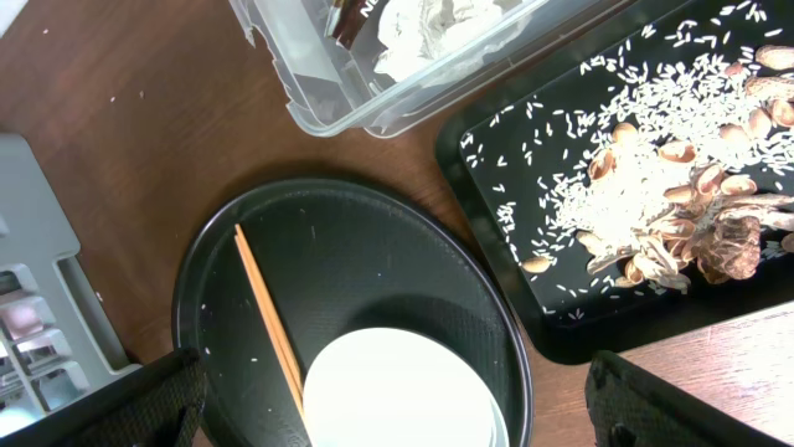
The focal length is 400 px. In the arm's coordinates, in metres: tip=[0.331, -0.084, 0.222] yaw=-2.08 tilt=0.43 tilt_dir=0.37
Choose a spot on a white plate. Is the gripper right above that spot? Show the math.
White plate: pixel (395, 395)
Spot straight below the gripper: (495, 225)
Offset right in the picture ≈ -0.080 m
Offset up in the picture ≈ -0.158 m
Picture right, in the arm's axes = (cos(yaw), sin(yaw)) = (cos(-2.08), sin(-2.08)) = (-0.487, -0.873)
Picture up, in the arm's axes = (-sin(yaw), cos(yaw)) = (0.873, -0.487)
Move = offset right * picture right + offset up * picture up = -0.080 * (-0.487, -0.873) + (-0.158) * (0.873, -0.487) = (-0.099, 0.147) m
Goal = tip + move = (0.331, -0.084) + (-0.099, 0.147) = (0.232, 0.063) m
Distance to move = sqrt((-0.099)^2 + 0.147^2) = 0.177 m
Lined up (within 0.02 m)? 0.177 >= 0.02, so no
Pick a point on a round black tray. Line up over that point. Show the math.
Round black tray: pixel (365, 267)
Spot straight below the gripper: (495, 225)
Offset right in the picture ≈ -0.109 m
Offset up in the picture ≈ -0.044 m
Picture right, in the arm's axes = (cos(yaw), sin(yaw)) = (cos(-2.08), sin(-2.08)) = (-0.487, -0.873)
Picture up, in the arm's axes = (-sin(yaw), cos(yaw)) = (0.873, -0.487)
Move = offset right * picture right + offset up * picture up = -0.109 * (-0.487, -0.873) + (-0.044) * (0.873, -0.487) = (0.015, 0.117) m
Goal = tip + move = (0.331, -0.084) + (0.015, 0.117) = (0.346, 0.033) m
Distance to move = sqrt(0.015^2 + 0.117^2) = 0.118 m
Already lined up (within 0.02 m)? 0.118 >= 0.02, so no
